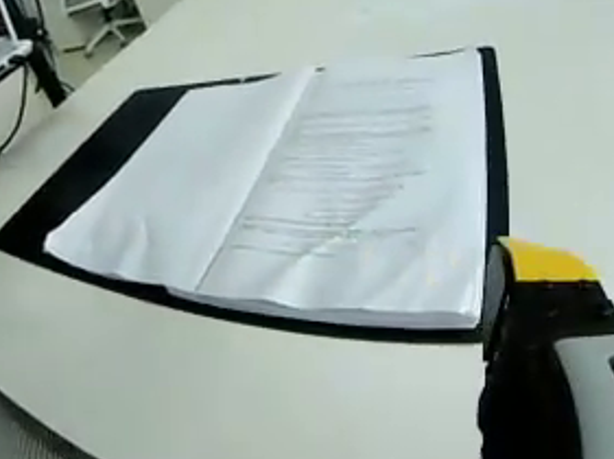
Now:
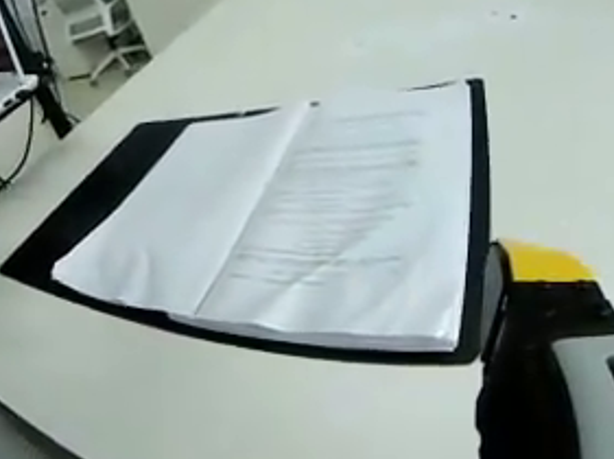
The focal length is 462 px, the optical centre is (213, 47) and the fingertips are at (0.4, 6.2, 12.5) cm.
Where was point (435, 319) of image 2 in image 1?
[458, 294]
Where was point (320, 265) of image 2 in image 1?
[331, 236]
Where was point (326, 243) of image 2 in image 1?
[338, 213]
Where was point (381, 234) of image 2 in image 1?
[395, 204]
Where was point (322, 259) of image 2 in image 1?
[333, 229]
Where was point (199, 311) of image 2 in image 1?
[202, 286]
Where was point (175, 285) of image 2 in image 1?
[176, 257]
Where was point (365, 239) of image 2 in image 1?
[379, 208]
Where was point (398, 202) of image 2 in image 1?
[411, 170]
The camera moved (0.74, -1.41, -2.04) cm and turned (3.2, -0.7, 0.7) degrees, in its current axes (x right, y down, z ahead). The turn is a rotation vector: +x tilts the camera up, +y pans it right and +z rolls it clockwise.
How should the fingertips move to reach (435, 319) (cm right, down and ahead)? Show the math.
Same point in image 1: (458, 294)
Lens distortion: significant, but it mostly cancels in the depth
With the camera's turn undone = (458, 294) rotated by (-3.2, 0.7, -0.7) degrees = (477, 327)
Parallax in x = 477 − 435 = 42 px
Pixels from centre = 477 − 213 = 264 px
Depth = (focal length × move right − pixels from centre × move ahead) / parallax = (462 × 0.74 − 264 × (-2.04)) / 42 = (341.88 − (-538.56)) / 42 = 880.44 / 42 = 21.0 cm
Right of the camera ≈ 12.8 cm
Down from the camera ≈ 15.7 cm
Offset = (right, down, depth) − fingertips = (12.8, 15.7, 21.0) − (0.4, 6.2, 12.5) = (12.4, 9.5, 8.5) cm
Would the fingertips close on that exact spot? no
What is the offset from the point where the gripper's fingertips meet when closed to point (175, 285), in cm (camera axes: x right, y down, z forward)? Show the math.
Same point in image 1: (176, 257)
Lens distortion: too large to triangulate
Estimated depth ≈ 33.9 cm
Right of the camera ≈ -3.1 cm
Down from the camera ≈ 19.3 cm
Offset = (right, down, depth) − fingertips = (-3.1, 19.3, 33.9) − (0.4, 6.2, 12.5) = (-3.5, 13.1, 21.4) cm
Would the fingertips close on that exact spot? no
